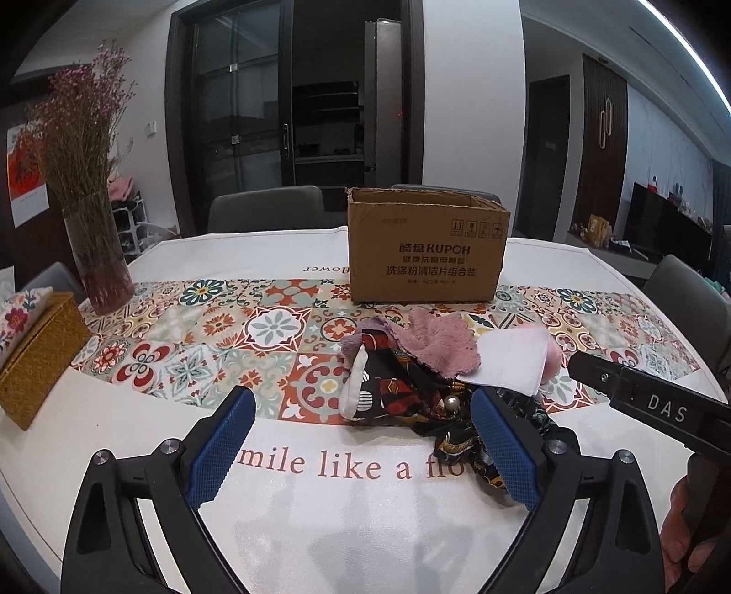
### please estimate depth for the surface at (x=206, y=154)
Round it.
approx. 1.4 meters

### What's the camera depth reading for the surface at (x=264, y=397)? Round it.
approx. 0.3 meters

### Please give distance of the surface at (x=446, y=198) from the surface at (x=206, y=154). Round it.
approx. 1.7 meters

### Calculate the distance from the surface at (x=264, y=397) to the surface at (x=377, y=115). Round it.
approx. 1.7 meters

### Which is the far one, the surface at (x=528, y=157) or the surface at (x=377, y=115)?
the surface at (x=528, y=157)

